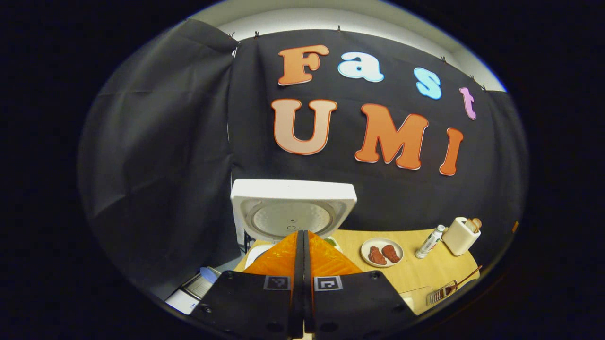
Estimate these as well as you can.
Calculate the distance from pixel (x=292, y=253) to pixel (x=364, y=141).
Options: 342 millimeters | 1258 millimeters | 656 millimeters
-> 656 millimeters
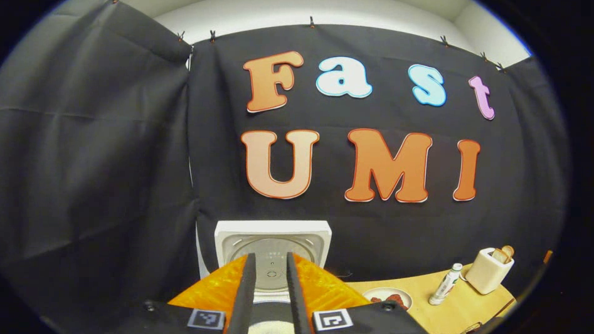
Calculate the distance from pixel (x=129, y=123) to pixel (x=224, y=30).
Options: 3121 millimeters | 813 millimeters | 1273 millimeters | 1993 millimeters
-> 813 millimeters
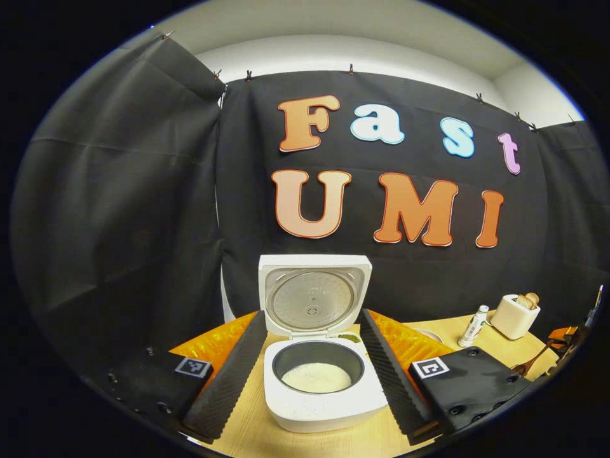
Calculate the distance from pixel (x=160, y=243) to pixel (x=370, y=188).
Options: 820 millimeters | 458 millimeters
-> 820 millimeters
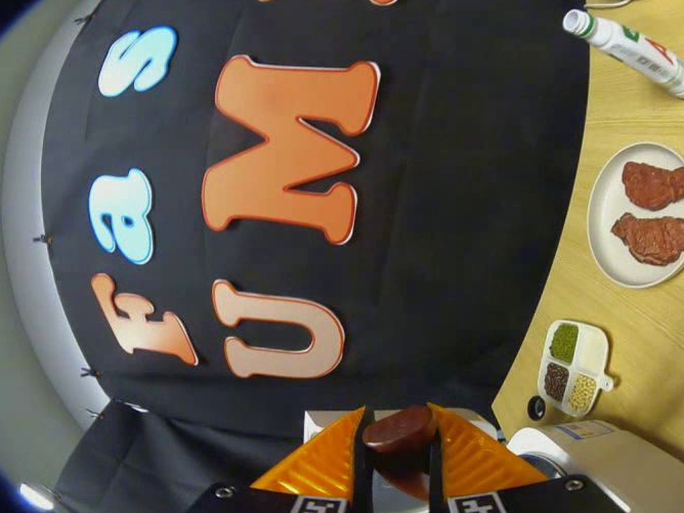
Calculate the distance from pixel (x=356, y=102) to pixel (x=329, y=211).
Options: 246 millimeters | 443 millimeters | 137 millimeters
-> 246 millimeters
